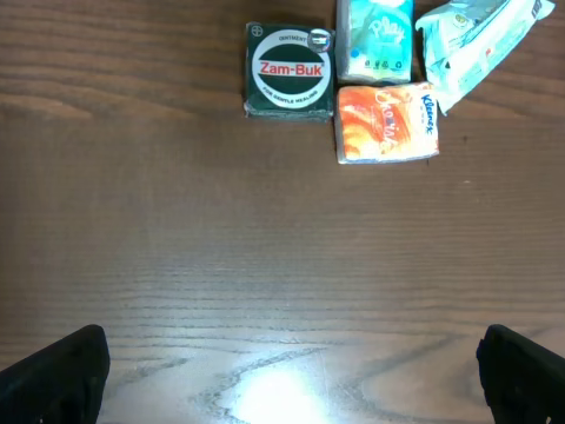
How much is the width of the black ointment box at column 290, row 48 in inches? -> It's about 2.4 inches across.
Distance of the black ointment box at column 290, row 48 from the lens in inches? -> About 10.6 inches from the camera.
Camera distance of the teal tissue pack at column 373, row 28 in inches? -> The camera is 10.5 inches from the teal tissue pack at column 373, row 28.
